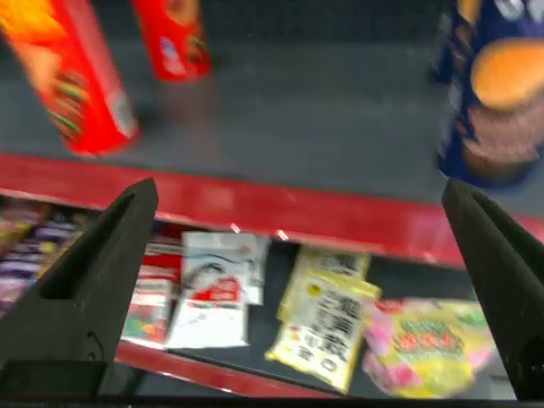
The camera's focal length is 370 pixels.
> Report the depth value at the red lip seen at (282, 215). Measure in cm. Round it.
Close to 28 cm.
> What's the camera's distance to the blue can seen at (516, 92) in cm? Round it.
It's about 21 cm away.
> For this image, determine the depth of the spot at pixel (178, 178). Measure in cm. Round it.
The depth is 30 cm.
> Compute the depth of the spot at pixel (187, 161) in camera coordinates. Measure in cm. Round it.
Roughly 31 cm from the viewpoint.
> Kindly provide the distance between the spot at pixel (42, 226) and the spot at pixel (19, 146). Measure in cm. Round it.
Estimated: 60 cm.
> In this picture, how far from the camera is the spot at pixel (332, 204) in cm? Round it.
Around 26 cm.
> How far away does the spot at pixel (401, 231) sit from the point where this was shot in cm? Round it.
The camera is 26 cm from the spot at pixel (401, 231).
